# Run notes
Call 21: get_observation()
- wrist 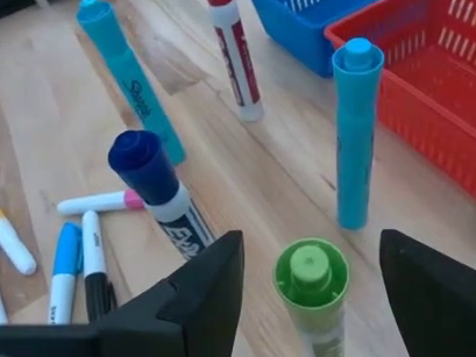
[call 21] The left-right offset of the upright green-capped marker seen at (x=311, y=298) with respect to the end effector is 0.2 cm left.
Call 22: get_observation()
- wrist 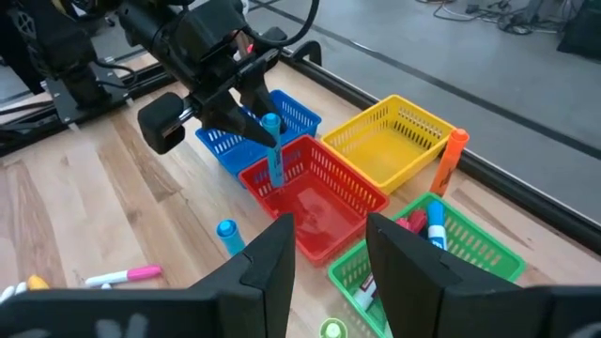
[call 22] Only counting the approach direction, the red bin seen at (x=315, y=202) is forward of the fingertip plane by 27.2 cm.
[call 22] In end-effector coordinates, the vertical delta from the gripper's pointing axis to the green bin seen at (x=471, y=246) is 13.1 cm down.
